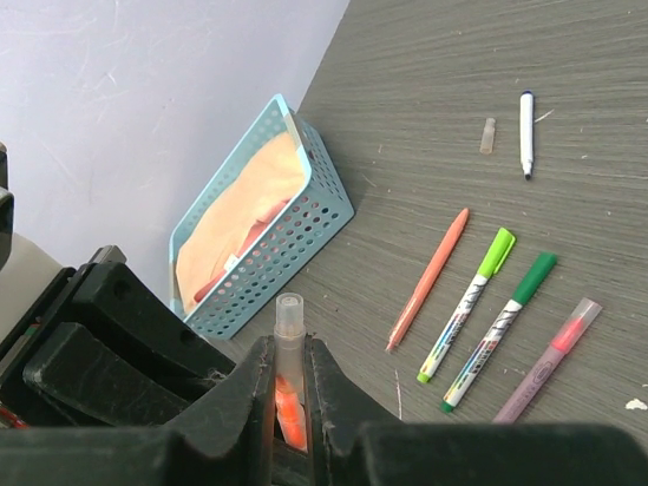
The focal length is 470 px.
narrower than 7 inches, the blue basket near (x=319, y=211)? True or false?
False.
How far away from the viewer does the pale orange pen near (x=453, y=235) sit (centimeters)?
Approximately 40.7 centimeters.
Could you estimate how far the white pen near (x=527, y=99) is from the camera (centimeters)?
Approximately 39.4 centimeters.
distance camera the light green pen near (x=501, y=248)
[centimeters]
Approximately 36.5 centimeters.
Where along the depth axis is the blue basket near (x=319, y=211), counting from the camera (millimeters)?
Approximately 515 millimeters.
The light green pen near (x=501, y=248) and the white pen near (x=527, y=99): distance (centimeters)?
Approximately 13.8 centimeters.
